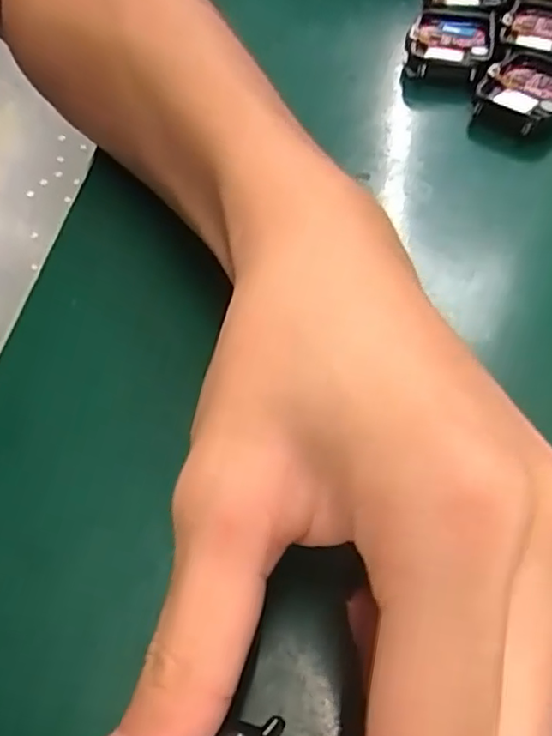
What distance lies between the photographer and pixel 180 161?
0.659 feet

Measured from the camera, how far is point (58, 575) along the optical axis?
0.160 metres

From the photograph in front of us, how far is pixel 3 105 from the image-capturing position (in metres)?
1.779

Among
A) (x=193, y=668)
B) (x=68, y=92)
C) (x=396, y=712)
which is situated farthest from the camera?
(x=68, y=92)

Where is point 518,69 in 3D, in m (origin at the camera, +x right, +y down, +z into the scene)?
(0.105, -0.123, 0.291)

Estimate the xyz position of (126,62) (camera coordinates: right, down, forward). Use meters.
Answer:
(-0.050, -0.098, 0.227)

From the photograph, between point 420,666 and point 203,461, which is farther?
point 203,461

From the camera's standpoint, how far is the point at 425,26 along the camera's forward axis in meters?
0.318

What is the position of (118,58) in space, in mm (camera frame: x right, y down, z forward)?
(-53, -101, 231)

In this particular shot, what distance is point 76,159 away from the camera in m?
1.596

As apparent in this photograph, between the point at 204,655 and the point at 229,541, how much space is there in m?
0.022

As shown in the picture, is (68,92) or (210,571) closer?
(210,571)

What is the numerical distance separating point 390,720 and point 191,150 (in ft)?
0.530

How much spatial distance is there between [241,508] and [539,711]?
0.219ft

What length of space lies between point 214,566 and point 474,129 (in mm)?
243

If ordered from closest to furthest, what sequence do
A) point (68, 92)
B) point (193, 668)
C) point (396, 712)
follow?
1. point (396, 712)
2. point (193, 668)
3. point (68, 92)

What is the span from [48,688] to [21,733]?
0.012 meters

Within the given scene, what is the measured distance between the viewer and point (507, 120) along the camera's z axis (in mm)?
276

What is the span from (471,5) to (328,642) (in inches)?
12.36

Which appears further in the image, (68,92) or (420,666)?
(68,92)

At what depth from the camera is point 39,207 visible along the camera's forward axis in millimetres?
1498

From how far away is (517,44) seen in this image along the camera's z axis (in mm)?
309

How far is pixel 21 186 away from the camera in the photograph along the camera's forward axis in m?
1.538
